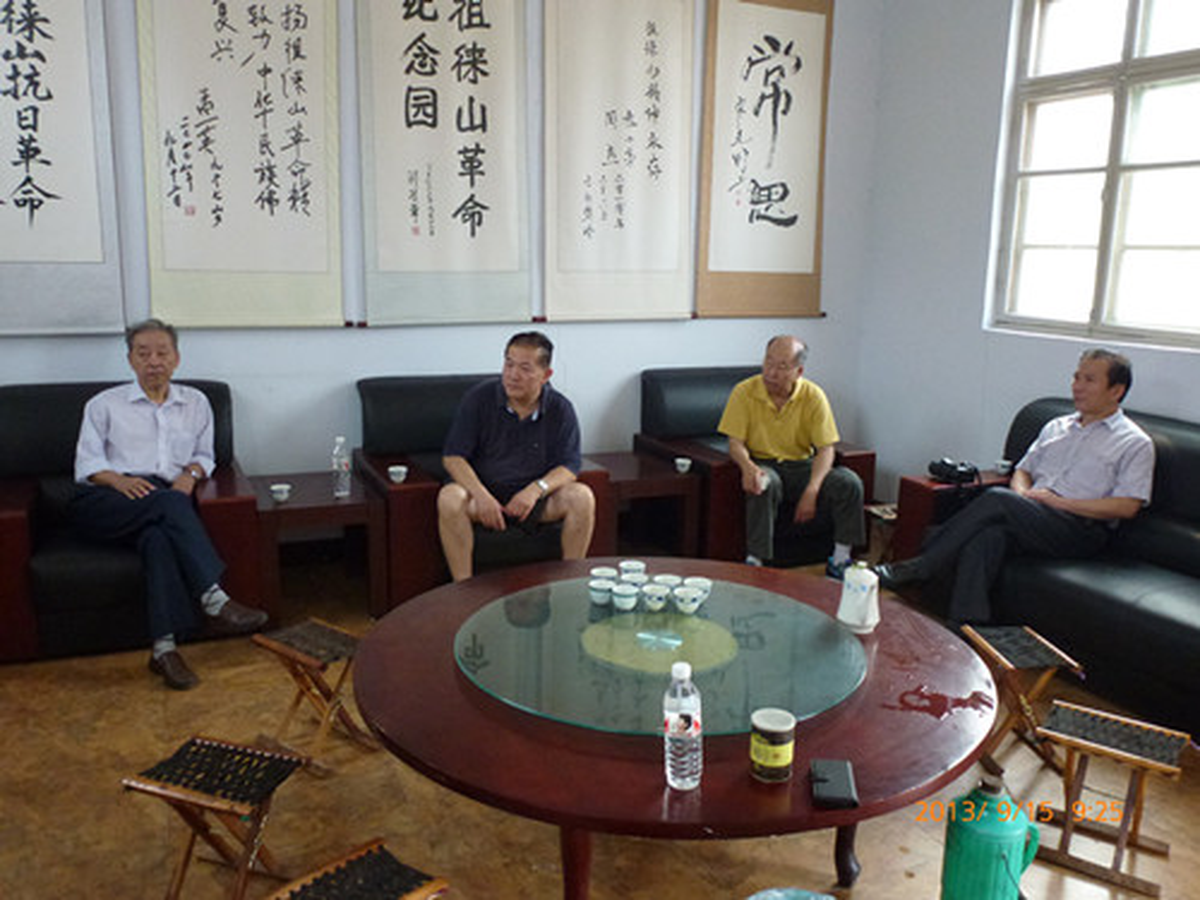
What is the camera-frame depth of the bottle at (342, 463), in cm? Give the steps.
Opposite edges: (341, 435), (341, 498)
Real size parallel to the image plane ≈ 25.3 cm
Apparent size = 498 - 435 = 63 px
Focal length ≈ 940 px
Distance from the camera = focal length * real size / apparent size = 940 * 25.3 / 63 = 377.5 cm
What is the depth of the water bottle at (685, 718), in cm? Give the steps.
Opposite edges: (681, 661), (684, 791)
Real size parallel to the image plane ≈ 23.2 cm
Apparent size = sqrt((684 - 681)^2 + (791 - 661)^2) = 130 px
Distance from the camera = focal length * real size / apparent size = 940 * 23.2 / 130 = 167.8 cm
